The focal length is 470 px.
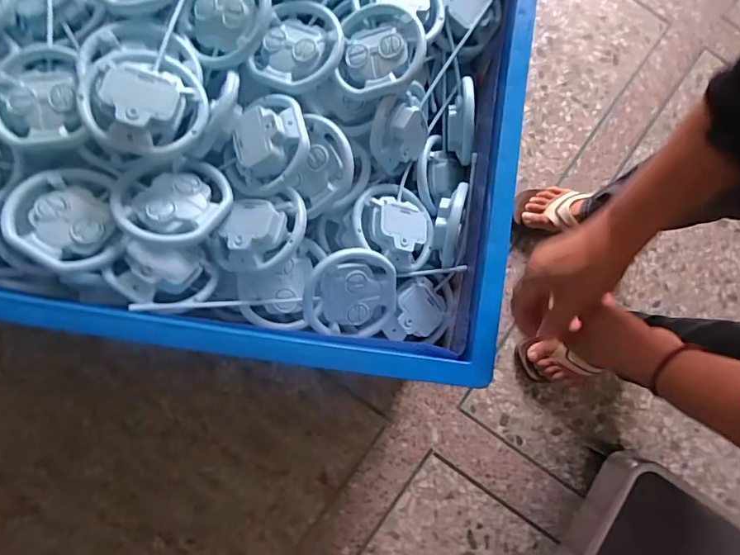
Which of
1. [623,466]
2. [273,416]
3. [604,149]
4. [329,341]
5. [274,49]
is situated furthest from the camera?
[604,149]

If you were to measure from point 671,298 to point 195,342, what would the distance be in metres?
0.949

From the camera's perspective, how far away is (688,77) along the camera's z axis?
1.034 m

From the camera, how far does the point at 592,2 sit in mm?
1057

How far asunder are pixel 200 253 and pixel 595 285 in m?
0.385

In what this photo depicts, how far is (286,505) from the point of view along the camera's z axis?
856 mm

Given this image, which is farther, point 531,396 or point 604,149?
point 604,149

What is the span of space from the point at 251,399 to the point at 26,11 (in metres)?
0.621

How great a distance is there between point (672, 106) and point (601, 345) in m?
0.926

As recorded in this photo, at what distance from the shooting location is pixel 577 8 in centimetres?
105.7

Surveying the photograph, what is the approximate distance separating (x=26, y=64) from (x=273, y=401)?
589 mm

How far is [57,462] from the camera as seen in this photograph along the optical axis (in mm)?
835

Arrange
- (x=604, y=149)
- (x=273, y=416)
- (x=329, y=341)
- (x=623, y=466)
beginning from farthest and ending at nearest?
(x=604, y=149)
(x=273, y=416)
(x=623, y=466)
(x=329, y=341)

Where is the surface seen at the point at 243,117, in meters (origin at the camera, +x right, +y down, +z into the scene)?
(-0.132, -0.168, 0.508)

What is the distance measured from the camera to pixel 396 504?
2.833 ft

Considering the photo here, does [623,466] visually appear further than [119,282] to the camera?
Yes

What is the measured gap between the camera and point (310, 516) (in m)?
0.855

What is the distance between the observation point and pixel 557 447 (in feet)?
2.936

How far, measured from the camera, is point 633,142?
3.305 feet

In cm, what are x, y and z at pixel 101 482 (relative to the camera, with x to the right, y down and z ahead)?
(-44.9, 34.6, 83.4)

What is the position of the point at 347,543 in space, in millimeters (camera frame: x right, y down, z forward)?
(-38, 477, 849)

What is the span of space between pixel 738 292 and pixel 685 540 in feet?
1.848

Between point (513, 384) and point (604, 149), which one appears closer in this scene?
point (513, 384)
